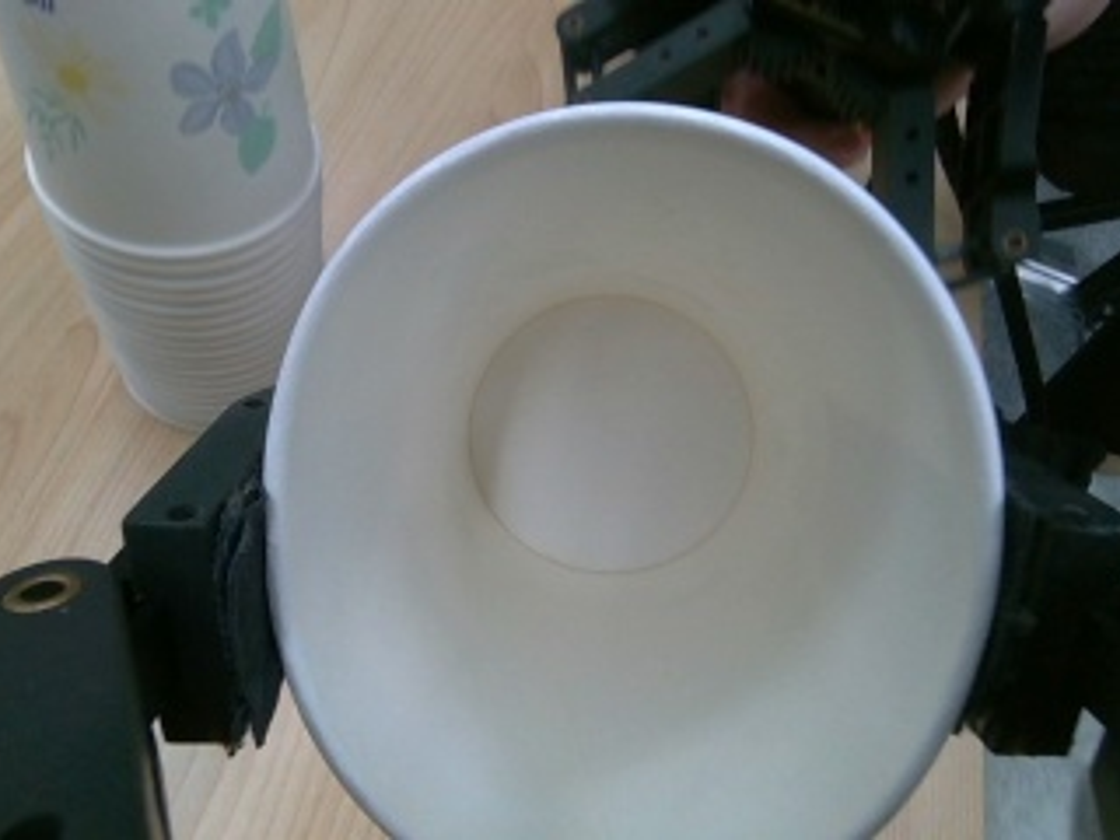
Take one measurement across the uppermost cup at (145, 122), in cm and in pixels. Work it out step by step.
True span ≈ 6.1 cm
Edge pixels: (26, 122), (309, 122)
Span in the image = 309 - 26 = 283 px
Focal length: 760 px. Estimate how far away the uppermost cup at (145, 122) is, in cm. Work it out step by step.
Distance = focal length · true span / span in the image = 760 · 6.1 / 283 = 16.4 cm
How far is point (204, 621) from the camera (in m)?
0.070
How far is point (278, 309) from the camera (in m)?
0.223
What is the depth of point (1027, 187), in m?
0.166
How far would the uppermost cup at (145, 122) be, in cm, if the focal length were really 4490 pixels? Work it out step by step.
Distance = focal length · true span / span in the image = 4490 · 6.1 / 283 = 96.8 cm
